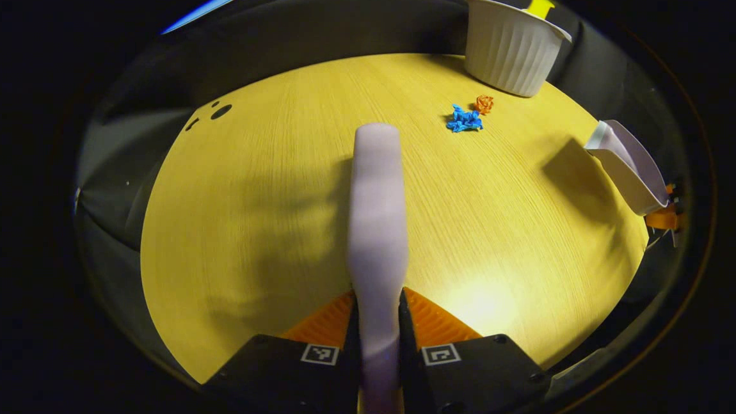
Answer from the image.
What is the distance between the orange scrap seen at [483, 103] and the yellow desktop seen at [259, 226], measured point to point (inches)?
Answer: It's about 13.1 inches.
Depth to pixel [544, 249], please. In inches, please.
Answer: Maybe 5.7 inches.
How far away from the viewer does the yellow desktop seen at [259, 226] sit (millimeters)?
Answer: Estimated at 181 millimeters.
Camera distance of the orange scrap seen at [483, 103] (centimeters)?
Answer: Somewhere near 22.4 centimeters.
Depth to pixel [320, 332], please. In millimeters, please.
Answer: About 82 millimeters from the camera.
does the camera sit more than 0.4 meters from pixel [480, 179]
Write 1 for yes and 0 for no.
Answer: 0
